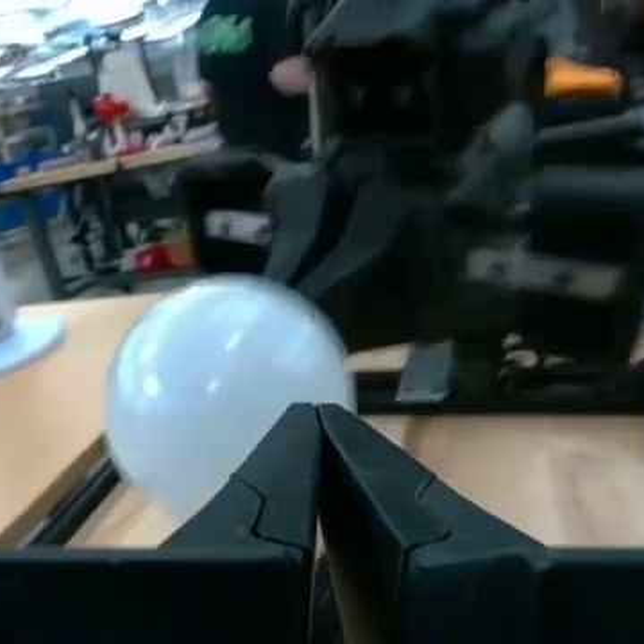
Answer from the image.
how much sideways and how much vertical for the gripper to target the lightbulb
Answer in m. Format: JSON Count left and down as positive.
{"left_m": 0.017, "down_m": -0.007}
How far ahead, along the approach direction, is the lightbulb from the gripper fingers? Answer in m. Format: JSON
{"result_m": 0.020}
